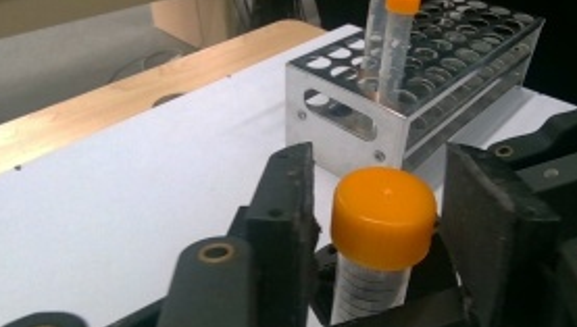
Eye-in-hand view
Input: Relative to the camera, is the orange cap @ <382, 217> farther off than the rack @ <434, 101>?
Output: No
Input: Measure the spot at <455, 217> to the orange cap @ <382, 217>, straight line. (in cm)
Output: 1.6 centimeters
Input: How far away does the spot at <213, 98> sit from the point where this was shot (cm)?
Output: 42.6 centimeters
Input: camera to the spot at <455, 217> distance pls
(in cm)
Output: 9.2 centimeters
